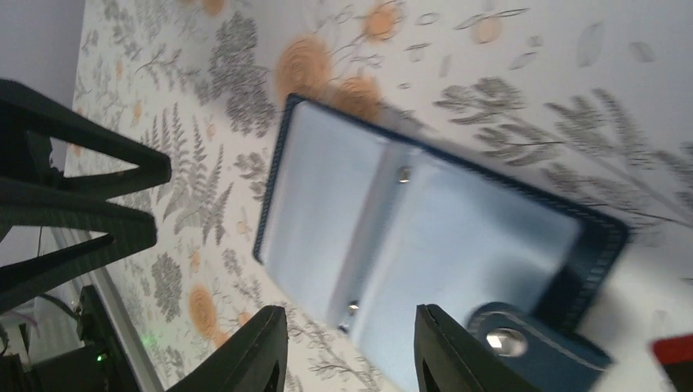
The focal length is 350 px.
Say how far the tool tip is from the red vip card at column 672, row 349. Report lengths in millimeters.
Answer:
95 mm.
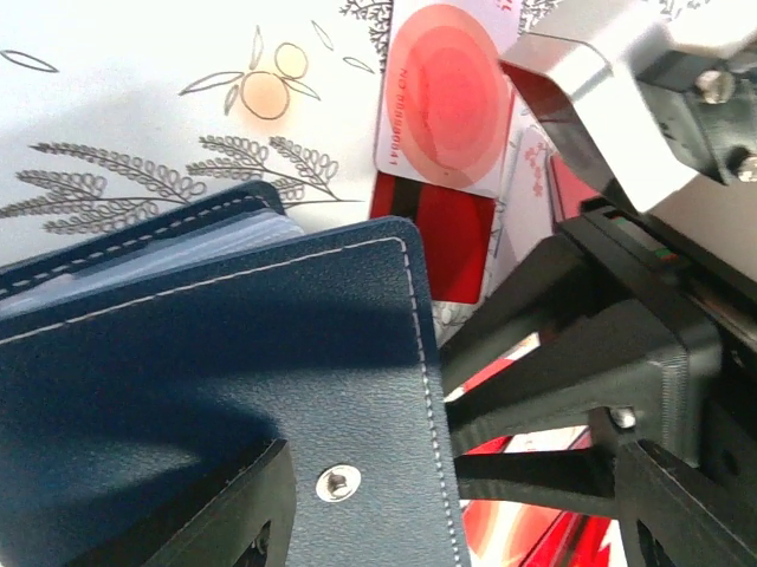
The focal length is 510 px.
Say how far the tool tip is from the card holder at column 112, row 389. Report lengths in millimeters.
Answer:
59 mm.
